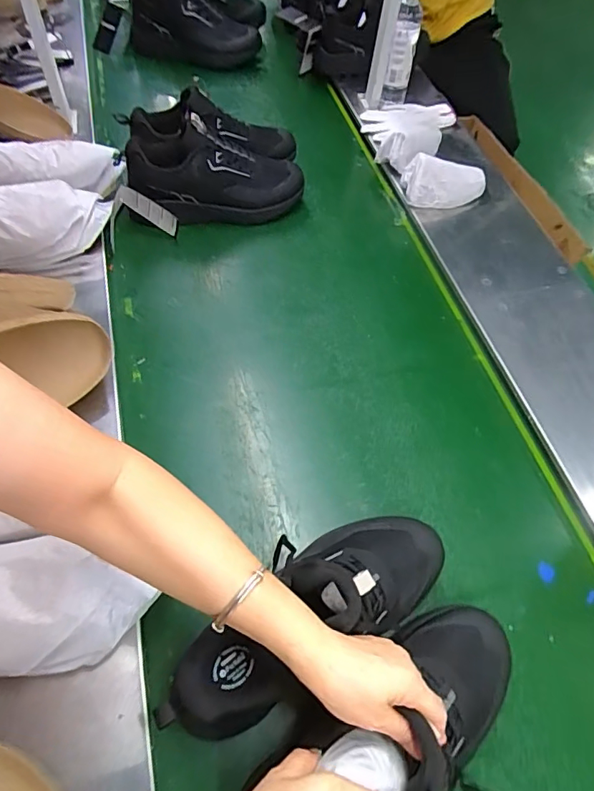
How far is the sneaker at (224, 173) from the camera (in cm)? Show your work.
Opposite edges: (128, 175), (304, 177)
Actual size across the view ≈ 32.2 cm
Size in the image = √((304 − 128)² + (177 − 175)²) = 176 px
Focal length ≈ 470 px
Depth = focal length × actual size / size in the image = 470 × 32.2 / 176 = 86.0 cm
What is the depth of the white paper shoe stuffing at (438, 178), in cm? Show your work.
Opposite edges: (401, 175), (482, 195)
Actual size across the view ≈ 16.4 cm
Size in the image = √((482 − 401)² + (195 − 175)²) = 83 px
Depth = focal length × actual size / size in the image = 470 × 16.4 / 83 = 92.9 cm
